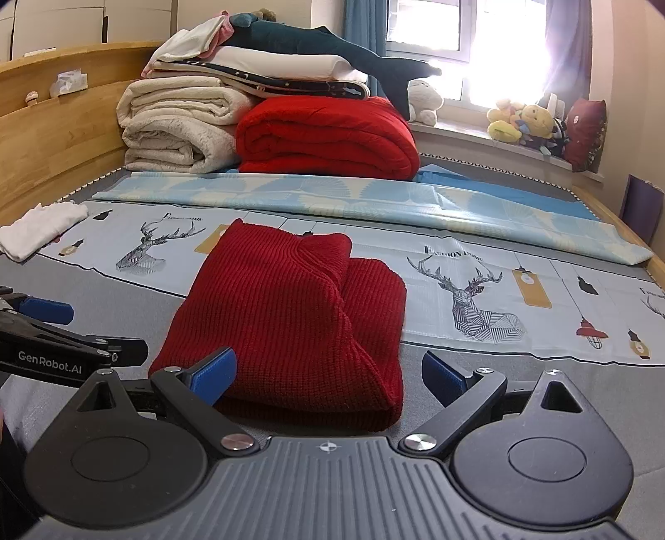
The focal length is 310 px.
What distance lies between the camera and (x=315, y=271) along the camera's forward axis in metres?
0.343

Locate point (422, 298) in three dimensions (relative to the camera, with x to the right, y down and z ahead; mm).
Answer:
(139, 29, 464)

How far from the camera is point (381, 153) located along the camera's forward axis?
32.92 inches

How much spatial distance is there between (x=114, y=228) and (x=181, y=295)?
0.400m

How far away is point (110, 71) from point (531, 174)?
76.13 inches

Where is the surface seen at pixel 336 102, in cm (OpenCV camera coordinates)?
(1.6, -53.4, 83.4)

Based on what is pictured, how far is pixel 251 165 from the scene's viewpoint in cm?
94.6

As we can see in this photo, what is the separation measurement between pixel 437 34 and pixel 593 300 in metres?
2.054

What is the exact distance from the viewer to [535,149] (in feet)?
3.776

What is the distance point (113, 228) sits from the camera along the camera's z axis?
640 millimetres

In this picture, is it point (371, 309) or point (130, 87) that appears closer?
point (371, 309)

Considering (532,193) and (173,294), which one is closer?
(173,294)

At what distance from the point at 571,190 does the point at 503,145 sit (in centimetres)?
40.9

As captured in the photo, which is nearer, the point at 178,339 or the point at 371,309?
the point at 178,339

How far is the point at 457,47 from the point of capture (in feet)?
5.131

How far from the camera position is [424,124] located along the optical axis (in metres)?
1.212

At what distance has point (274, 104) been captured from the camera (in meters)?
0.854
